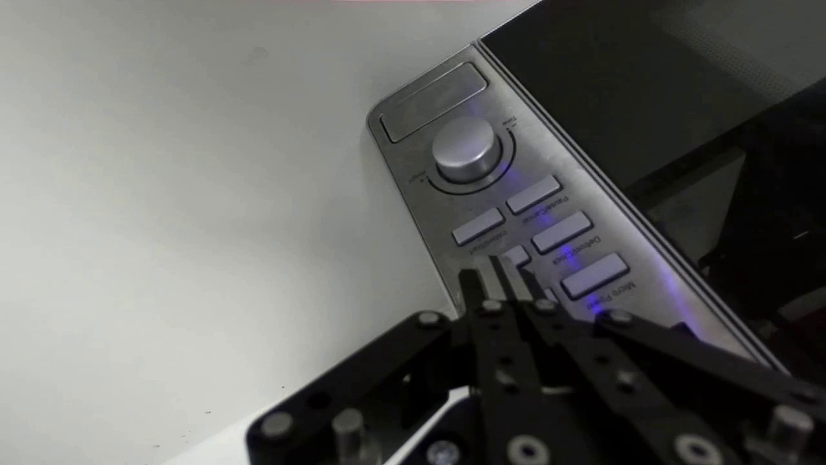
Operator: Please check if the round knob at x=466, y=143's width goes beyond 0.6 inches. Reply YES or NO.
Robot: YES.
